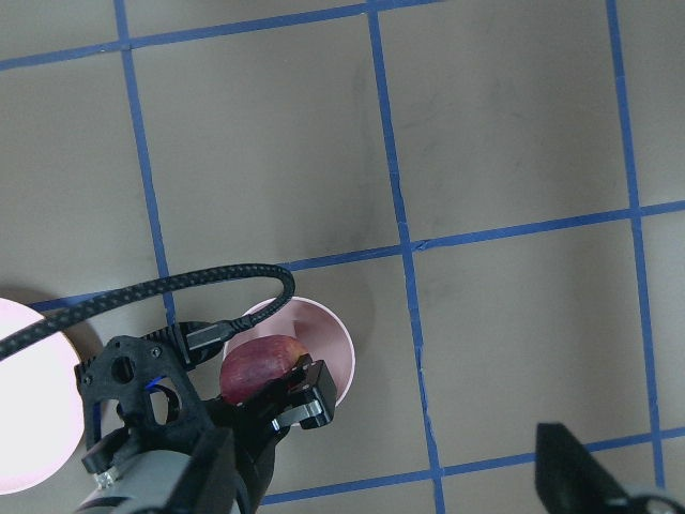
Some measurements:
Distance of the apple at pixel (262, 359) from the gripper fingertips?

22.8 cm

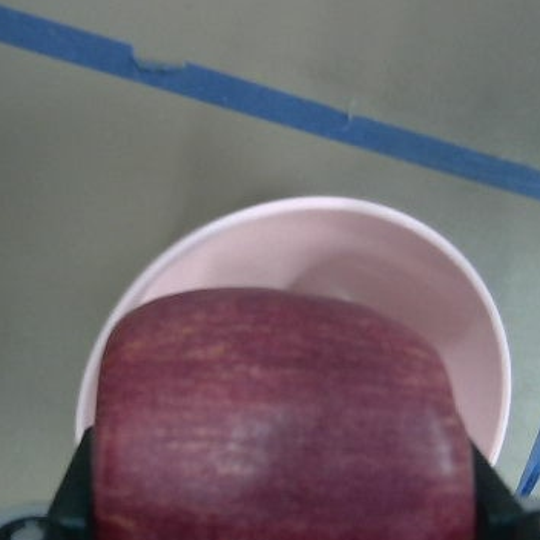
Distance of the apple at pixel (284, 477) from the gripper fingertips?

4.0 cm

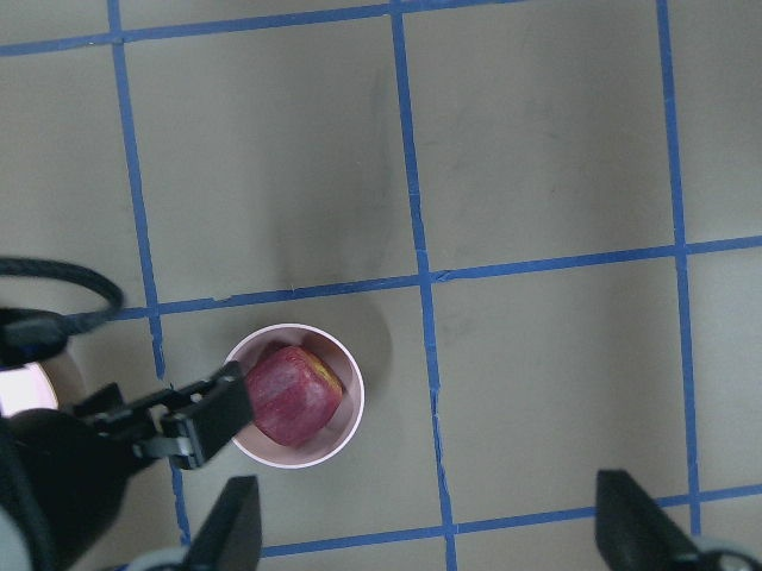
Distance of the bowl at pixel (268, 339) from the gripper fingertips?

34.4 cm

